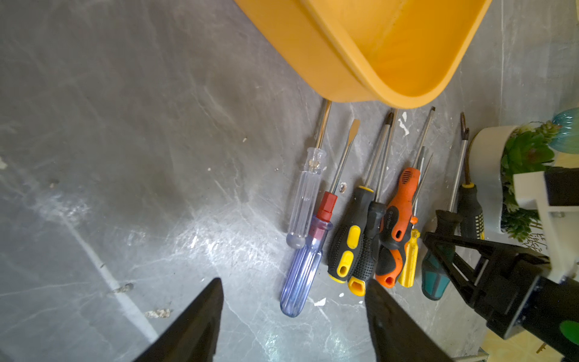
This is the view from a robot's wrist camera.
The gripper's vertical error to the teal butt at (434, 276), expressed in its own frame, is 137 millimeters down.
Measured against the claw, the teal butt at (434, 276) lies right.
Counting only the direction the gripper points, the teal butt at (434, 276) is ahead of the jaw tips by 115 millimeters.
